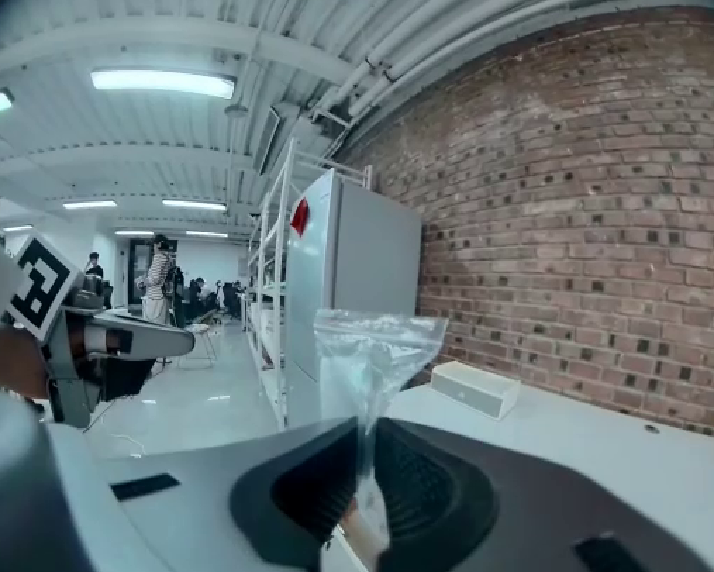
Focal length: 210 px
Input: Depth check: which is nearer the camera, pixel x=347, y=151 or pixel x=223, y=433? Tell me briefly.
Output: Looks like pixel x=223, y=433.
Input: Depth check: which is nearer the camera, pixel x=213, y=217 or pixel x=452, y=376? Tell me briefly.
Output: Looks like pixel x=452, y=376.
Input: Depth check: which is nearer the camera, pixel x=231, y=327 or pixel x=440, y=274? Tell me briefly.
Output: Looks like pixel x=440, y=274.
Input: distance from camera to pixel x=216, y=272 (m)? Tell me briefly.
Output: Its depth is about 4.4 m.
Input: If you stretched a string from pixel x=452, y=376 straight to pixel x=213, y=217, how long would it be (m)? Tell me briefly.
Output: My estimate is 5.3 m.
